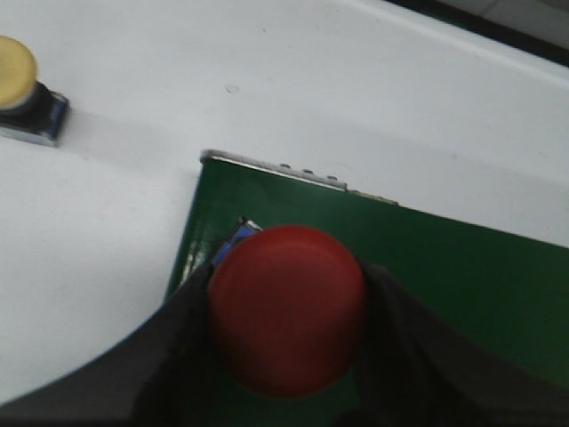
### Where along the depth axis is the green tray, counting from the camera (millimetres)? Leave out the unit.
252

